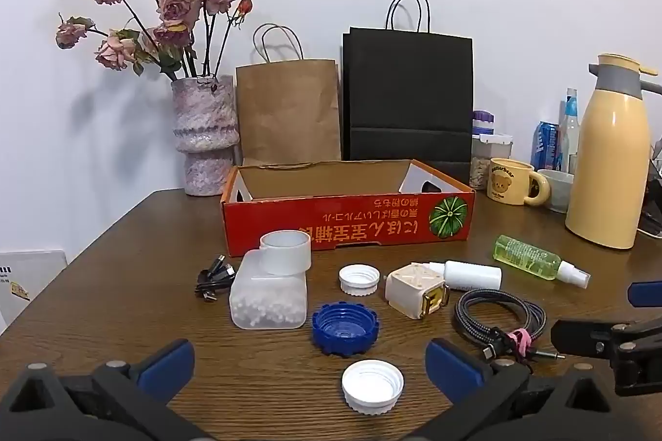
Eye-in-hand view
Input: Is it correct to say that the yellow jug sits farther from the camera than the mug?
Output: no
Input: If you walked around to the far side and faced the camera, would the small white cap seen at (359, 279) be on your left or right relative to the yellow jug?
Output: right
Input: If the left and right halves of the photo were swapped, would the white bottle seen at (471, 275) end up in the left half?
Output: yes
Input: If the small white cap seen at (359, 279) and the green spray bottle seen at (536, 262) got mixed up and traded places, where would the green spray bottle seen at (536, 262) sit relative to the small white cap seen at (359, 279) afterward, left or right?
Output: left
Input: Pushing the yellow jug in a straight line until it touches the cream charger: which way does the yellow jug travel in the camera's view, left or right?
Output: left
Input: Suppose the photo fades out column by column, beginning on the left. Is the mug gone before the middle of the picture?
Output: no
